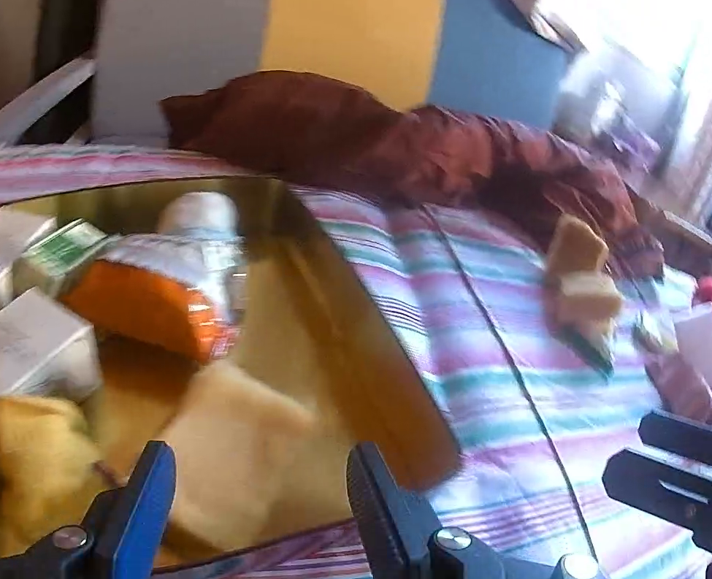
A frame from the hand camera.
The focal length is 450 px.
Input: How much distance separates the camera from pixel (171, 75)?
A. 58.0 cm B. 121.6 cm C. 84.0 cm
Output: C. 84.0 cm
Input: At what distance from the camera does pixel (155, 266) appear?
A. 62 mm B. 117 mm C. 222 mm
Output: C. 222 mm
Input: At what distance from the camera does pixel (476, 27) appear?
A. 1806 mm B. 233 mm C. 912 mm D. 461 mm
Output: C. 912 mm
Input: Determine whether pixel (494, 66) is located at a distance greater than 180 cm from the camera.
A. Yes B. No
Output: B. No
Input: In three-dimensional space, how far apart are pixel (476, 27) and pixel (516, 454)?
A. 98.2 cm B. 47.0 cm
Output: A. 98.2 cm
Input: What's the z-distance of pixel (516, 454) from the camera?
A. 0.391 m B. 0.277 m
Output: B. 0.277 m
